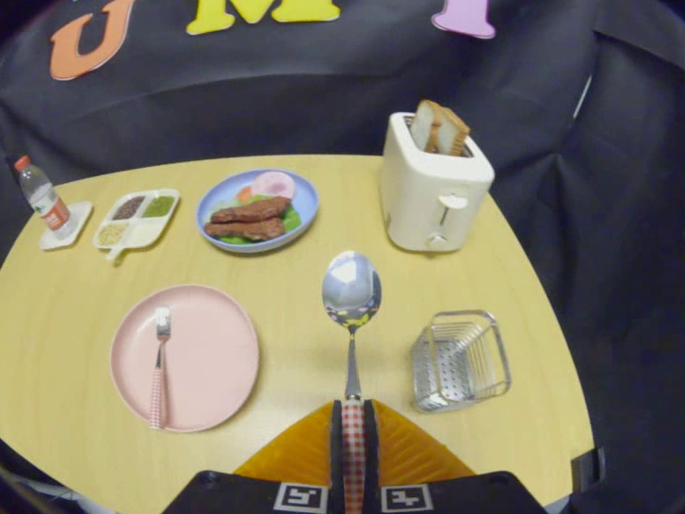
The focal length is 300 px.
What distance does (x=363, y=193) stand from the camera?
570 millimetres

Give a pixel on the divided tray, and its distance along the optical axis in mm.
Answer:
[138,217], 462 mm

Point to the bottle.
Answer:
(40, 197)

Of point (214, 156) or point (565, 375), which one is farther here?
point (214, 156)

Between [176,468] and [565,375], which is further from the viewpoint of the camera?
[565,375]

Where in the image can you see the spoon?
(351, 304)

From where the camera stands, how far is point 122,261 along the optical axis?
413 mm

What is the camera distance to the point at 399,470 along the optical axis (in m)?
0.07

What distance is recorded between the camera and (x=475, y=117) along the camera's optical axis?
0.69 meters

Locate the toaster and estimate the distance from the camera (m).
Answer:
(433, 195), 0.372 m

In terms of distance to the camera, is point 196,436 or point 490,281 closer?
point 196,436

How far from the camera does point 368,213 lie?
531 millimetres

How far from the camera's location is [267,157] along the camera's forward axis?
2.121 ft

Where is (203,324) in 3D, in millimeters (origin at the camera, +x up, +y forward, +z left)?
(-96, 350, 178)

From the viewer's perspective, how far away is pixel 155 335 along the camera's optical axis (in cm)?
32.8

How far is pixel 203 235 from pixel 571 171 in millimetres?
978

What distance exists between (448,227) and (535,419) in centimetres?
32.8

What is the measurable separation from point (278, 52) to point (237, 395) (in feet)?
2.41

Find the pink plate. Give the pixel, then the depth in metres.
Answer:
[215,360], 0.319 metres

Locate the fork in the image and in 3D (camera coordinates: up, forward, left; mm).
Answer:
(159, 370), at (-146, 284, 218)

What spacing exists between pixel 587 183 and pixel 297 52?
86.6 cm

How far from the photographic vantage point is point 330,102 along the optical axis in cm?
64.3

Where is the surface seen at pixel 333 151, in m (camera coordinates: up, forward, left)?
(0.319, 0.758, 0.028)
